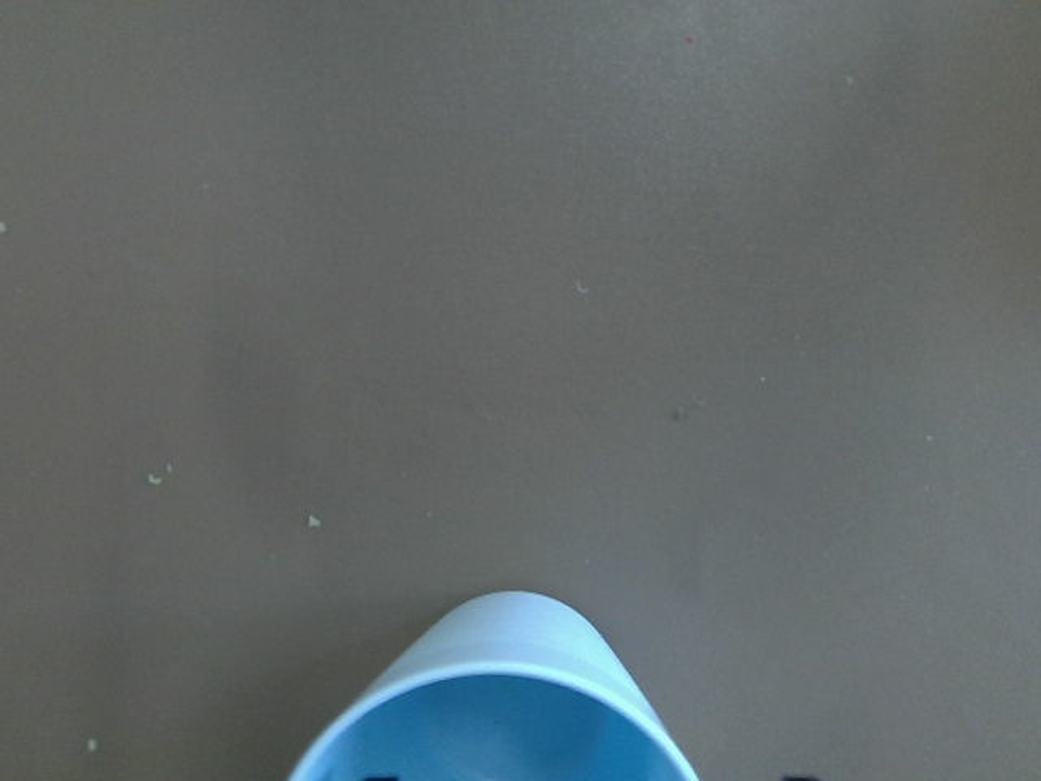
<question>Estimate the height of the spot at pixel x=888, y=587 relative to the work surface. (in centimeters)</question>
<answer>0.0 cm.</answer>
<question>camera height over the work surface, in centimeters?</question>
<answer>20.8 cm.</answer>
